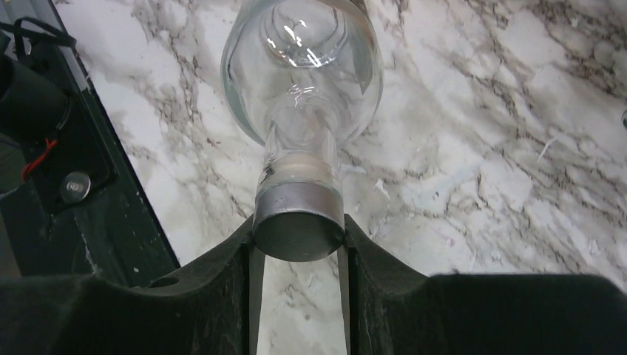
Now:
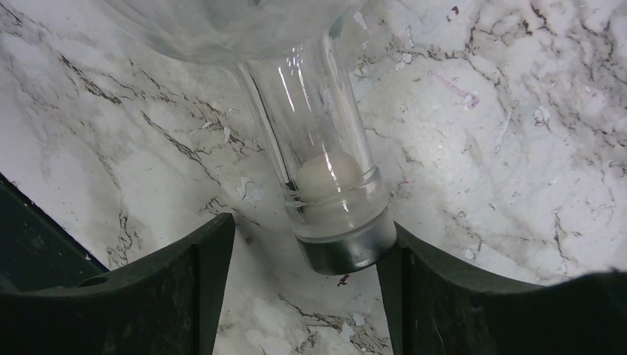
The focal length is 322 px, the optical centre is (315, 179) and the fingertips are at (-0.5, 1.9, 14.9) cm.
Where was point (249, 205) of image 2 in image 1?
[311, 293]
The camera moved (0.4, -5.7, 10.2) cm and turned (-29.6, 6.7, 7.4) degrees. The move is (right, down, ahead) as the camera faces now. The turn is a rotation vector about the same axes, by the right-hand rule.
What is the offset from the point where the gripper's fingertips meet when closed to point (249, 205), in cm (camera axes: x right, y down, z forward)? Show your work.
Match in image 1: (311, 293)
Lens distortion: small
Without the rotation = (311, 293) rotated by (29.6, -6.7, -7.4) degrees = (277, 124)
Parallax in y = 124 − 205 = -81 px
Pixels from centre = 124 − 179 = -55 px
Depth = (focal length × move down − pixels from centre × move ahead) ÷ parallax = (322 × (-5.7) − (-55) × 10.2) ÷ (-81) = (-1835.4 − (-561)) ÷ (-81) = -1274.4 ÷ (-81) = 15.7 cm
Right of the camera = (x − centre x) × depth ÷ focal length = (249 − 315) × 15.7 ÷ 322 = -3.2 cm
Down from the camera = (y − centre y) × depth ÷ focal length = (205 − 179) × 15.7 ÷ 322 = 1.3 cm
From the fingertips = (right, down, depth) − fingertips = (-3.2, 1.3, 15.7) − (-0.5, 1.9, 14.9) = (-2.7, -0.6, 0.8) cm
Would the fingertips close on that exact spot? maybe
